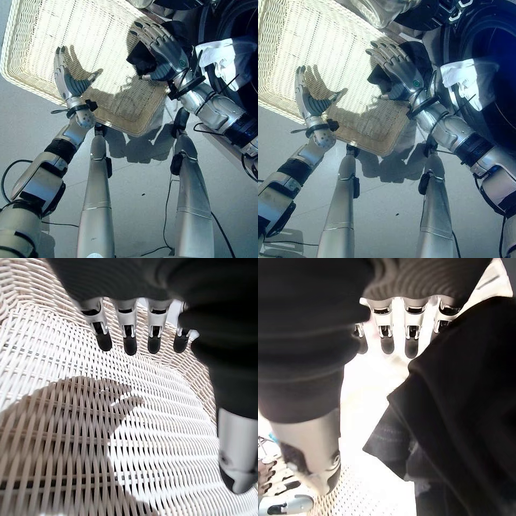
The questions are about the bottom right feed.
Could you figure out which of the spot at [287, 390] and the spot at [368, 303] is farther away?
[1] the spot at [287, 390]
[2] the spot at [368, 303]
[2]
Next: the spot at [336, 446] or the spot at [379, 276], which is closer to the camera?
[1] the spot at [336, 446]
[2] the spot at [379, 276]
[2]
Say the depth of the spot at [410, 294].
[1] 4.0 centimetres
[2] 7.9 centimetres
[2]
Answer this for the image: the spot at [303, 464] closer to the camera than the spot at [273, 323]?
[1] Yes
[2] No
[2]
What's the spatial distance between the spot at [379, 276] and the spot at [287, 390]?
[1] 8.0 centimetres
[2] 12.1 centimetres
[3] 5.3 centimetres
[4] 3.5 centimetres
[3]
